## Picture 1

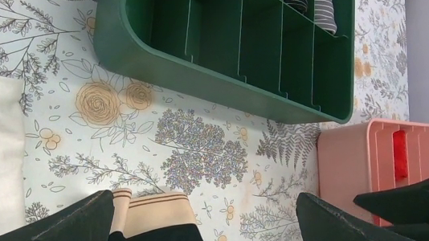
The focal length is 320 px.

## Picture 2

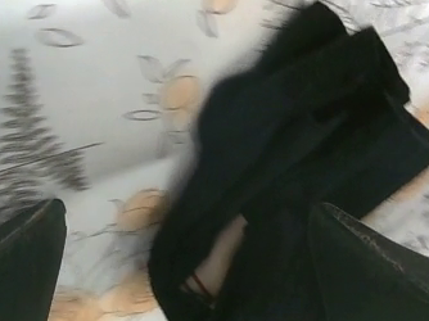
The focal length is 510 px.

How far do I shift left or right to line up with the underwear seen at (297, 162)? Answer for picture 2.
0.037 meters to the right
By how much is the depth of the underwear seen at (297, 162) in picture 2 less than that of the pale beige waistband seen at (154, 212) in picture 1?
0.116 meters
